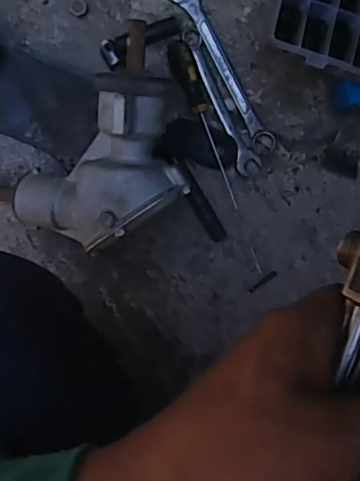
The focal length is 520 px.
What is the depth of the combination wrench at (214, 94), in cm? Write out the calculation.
Opposite edges: (183, 32), (254, 174)
Actual size across the view ≈ 16.7 cm
Apparent size = √((254 − 183)² + (174 − 32)²) = 159 px
Distance from the camera = focal length × actual size / apparent size = 520 × 16.7 / 159 = 54.6 cm
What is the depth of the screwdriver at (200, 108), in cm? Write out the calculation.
Opposite edges: (170, 42), (238, 206)
Actual size across the view ≈ 18.2 cm
Apparent size = √((238 − 170)² + (206 − 42)²) = 178 px
Distance from the camera = focal length × actual size / apparent size = 520 × 18.2 / 178 = 53.2 cm
